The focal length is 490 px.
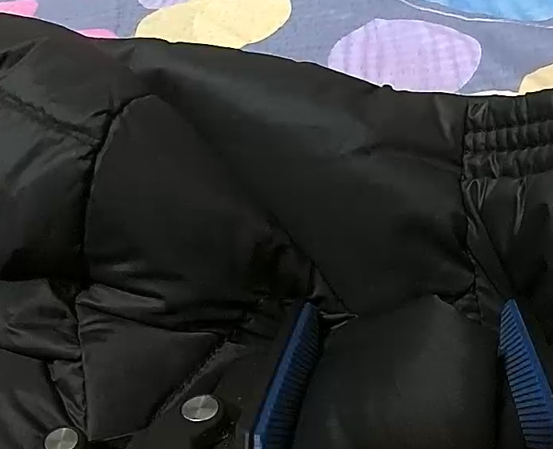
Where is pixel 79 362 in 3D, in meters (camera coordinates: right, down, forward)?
(-0.047, 0.032, 0.105)

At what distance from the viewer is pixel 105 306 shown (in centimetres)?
10.8

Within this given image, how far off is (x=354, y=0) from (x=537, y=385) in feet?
0.851

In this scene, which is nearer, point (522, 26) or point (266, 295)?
point (266, 295)

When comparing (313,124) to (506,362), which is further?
(313,124)

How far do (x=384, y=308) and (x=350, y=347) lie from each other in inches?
0.62

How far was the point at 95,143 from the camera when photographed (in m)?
0.103

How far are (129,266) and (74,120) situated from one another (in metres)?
0.034

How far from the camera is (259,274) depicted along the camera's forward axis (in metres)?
0.114

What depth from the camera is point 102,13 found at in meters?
0.314

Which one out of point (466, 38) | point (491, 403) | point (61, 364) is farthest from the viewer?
point (466, 38)

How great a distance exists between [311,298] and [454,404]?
1.77 inches

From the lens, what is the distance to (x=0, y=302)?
107 mm

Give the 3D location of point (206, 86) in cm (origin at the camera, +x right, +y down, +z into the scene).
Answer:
(-1.9, -3.4, 12.1)

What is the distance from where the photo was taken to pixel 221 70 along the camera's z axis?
12.4 cm

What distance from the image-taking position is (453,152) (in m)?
0.111

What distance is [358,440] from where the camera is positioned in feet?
0.264

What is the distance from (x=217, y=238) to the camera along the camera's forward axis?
0.111 m

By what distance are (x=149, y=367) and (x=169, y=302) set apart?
0.015m

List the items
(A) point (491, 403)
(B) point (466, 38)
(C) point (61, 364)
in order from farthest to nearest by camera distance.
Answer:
(B) point (466, 38) → (C) point (61, 364) → (A) point (491, 403)

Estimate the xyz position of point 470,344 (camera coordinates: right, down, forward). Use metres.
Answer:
(0.040, 0.026, 0.095)

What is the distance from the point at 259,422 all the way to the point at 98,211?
58 millimetres

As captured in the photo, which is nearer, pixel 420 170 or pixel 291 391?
pixel 291 391
